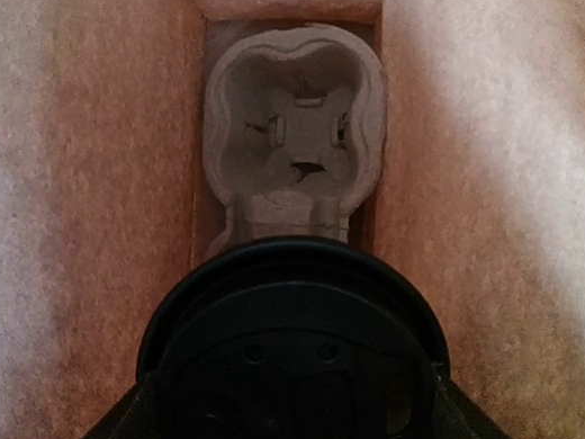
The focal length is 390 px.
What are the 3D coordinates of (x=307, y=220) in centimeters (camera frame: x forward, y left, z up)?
(21.5, -0.8, 0.0)

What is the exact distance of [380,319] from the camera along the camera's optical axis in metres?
0.082

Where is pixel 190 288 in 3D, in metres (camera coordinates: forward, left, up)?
(0.087, 0.024, -0.016)

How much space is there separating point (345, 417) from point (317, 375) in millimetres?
12

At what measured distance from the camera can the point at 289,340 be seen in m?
0.081

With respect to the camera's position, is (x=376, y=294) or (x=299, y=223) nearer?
(x=376, y=294)

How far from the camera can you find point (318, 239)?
0.090 metres

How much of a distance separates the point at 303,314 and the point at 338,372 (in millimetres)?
15

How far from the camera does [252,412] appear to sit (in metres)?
0.079

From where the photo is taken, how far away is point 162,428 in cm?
7.6

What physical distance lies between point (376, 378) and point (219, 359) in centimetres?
3.4

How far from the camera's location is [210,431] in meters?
0.077

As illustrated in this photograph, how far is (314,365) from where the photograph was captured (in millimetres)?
80

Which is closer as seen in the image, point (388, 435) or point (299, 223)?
point (388, 435)

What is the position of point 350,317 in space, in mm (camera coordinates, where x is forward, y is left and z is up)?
(82, -13, -21)

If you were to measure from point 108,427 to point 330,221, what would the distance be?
0.166 m

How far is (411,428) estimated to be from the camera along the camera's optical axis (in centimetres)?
7.7

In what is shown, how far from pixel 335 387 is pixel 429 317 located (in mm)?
29

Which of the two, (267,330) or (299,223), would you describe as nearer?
(267,330)

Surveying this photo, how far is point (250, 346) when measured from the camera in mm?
81
